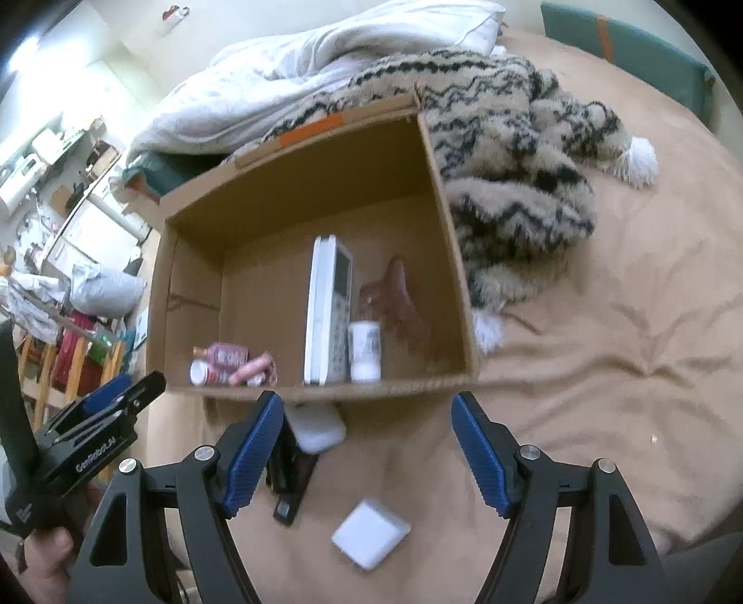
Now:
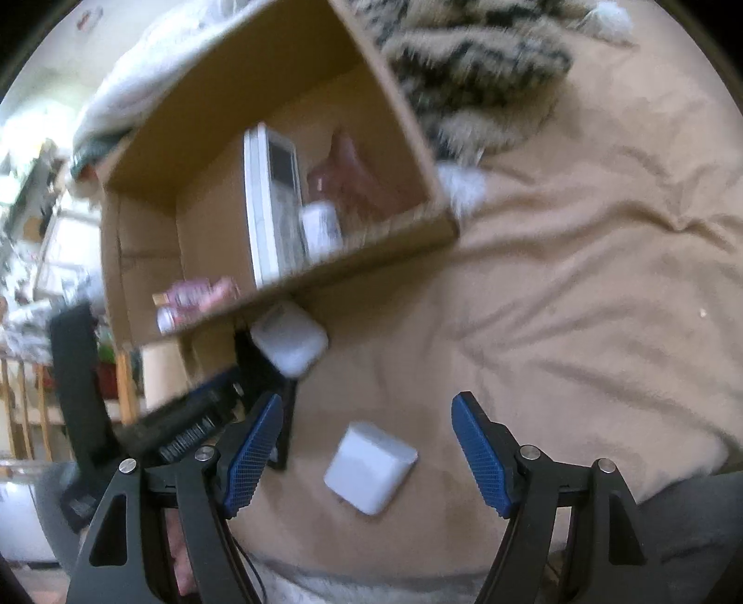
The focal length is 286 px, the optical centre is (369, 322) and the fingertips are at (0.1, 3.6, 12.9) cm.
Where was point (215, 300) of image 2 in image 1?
[252, 371]
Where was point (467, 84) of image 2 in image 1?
[507, 242]
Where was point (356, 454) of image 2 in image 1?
[362, 522]
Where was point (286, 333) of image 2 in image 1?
[313, 418]
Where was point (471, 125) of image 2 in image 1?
[501, 279]
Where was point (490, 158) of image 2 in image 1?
[509, 306]
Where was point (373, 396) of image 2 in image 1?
[381, 480]
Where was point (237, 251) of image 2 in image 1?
[280, 334]
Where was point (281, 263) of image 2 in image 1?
[330, 365]
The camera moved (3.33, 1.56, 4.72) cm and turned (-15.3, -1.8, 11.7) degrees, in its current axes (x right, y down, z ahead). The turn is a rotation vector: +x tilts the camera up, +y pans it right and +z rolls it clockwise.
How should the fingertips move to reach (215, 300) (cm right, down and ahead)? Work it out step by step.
In image 1: (252, 371)
Lens distortion: too large to triangulate
Depth by eye: about 22.0 cm
Right of the camera: about -13.3 cm
Down from the camera: about -1.9 cm
Offset = (right, down, depth) - fingertips = (-13.3, -1.9, 22.0) - (0.1, 3.6, 12.9) = (-13.4, -5.5, 9.1) cm
Would the fingertips close on that exact spot? no
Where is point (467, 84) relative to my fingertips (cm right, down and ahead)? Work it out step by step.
In image 1: (507, 242)
Lens distortion: too large to triangulate
Depth by eye: about 13.0 cm
Right of the camera: about 6.4 cm
Down from the camera: about -15.5 cm
Offset = (right, down, depth) - fingertips = (6.4, -15.5, 13.0) - (0.1, 3.6, 12.9) = (6.3, -19.1, 0.1) cm
Would the fingertips close on that exact spot? no
